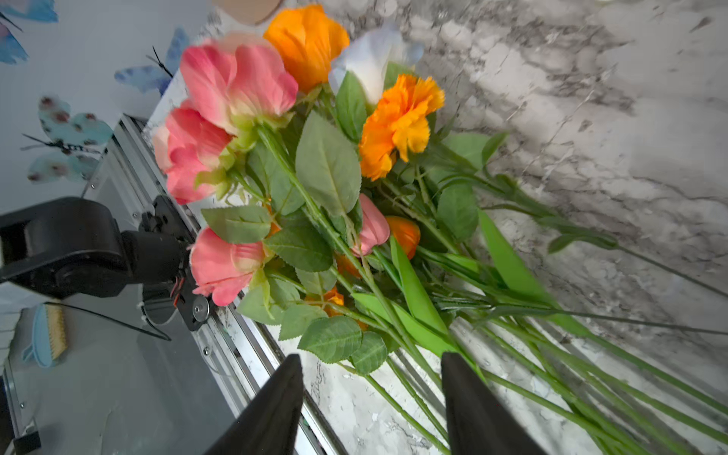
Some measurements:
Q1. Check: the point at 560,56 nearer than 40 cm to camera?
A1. Yes.

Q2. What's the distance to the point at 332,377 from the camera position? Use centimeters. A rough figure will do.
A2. The depth is 27 cm.

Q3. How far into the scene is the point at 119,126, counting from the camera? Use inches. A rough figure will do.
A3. 19 in.

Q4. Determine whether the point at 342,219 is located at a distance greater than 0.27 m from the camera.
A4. No.

